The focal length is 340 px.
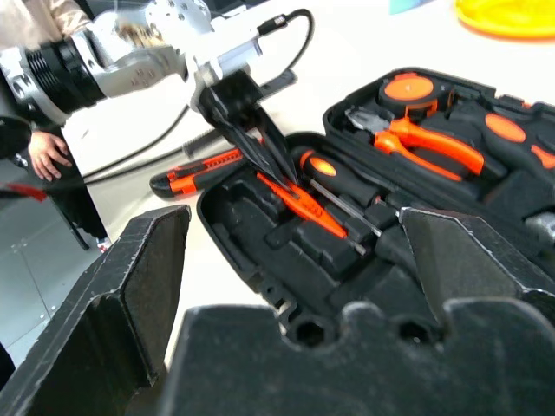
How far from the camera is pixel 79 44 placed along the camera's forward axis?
0.26 metres

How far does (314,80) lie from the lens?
451 millimetres

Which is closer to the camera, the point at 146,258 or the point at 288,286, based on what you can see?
the point at 146,258

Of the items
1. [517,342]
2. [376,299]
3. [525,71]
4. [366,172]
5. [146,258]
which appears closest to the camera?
[517,342]

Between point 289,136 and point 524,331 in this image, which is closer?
point 524,331

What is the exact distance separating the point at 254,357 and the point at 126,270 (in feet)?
0.10

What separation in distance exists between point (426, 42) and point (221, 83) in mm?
347

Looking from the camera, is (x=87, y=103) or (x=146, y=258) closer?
(x=146, y=258)

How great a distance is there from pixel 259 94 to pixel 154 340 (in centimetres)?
24.9

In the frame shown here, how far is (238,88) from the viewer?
0.28m

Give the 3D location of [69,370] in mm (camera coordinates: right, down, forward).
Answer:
(-31, 25, 52)

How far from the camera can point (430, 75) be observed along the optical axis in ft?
1.11

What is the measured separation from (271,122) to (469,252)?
233 millimetres

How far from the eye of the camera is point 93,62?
10.45 inches

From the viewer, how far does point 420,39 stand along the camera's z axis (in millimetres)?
485

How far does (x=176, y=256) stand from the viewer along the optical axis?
89 millimetres

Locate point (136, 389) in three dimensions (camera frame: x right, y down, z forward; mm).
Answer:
(-26, 35, 66)

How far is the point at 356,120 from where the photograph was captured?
31.8cm

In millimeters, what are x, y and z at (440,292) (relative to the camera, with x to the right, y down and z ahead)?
(41, 21, 82)

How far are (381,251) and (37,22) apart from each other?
36.40 inches

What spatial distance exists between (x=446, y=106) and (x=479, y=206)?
0.423 ft

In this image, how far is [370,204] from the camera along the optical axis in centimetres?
25.8

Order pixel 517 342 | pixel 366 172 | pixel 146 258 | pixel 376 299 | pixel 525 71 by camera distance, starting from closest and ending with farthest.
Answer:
pixel 517 342, pixel 146 258, pixel 376 299, pixel 366 172, pixel 525 71
